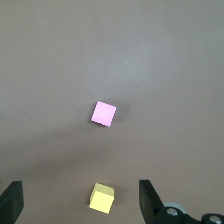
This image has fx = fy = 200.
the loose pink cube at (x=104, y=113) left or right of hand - Right.
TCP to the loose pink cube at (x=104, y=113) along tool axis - 43.2 centimeters.
